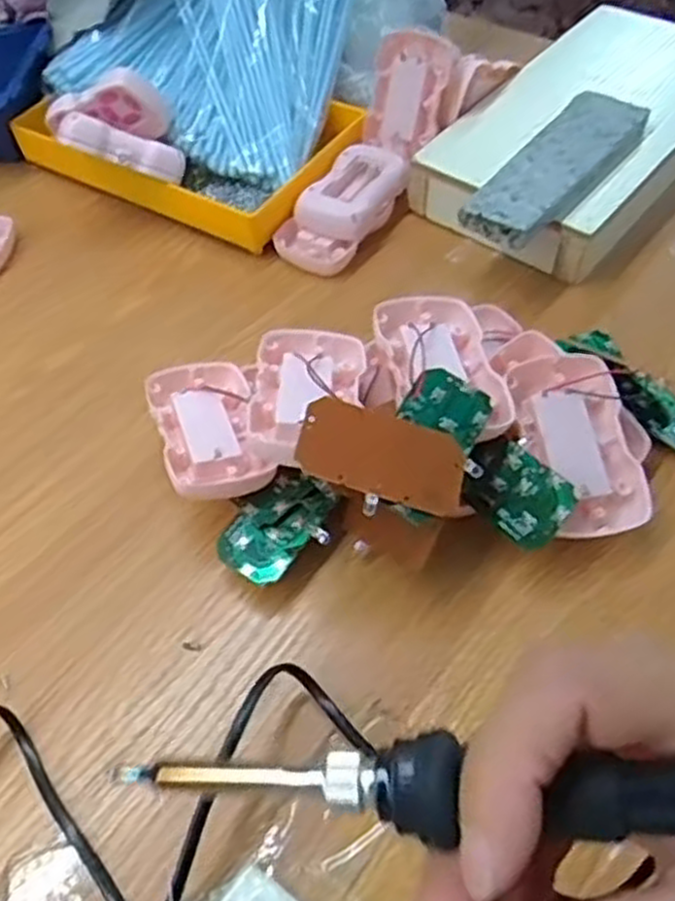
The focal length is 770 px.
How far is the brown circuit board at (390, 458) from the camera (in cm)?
34.4
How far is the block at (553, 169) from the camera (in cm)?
49.1
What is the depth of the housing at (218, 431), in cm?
40.4
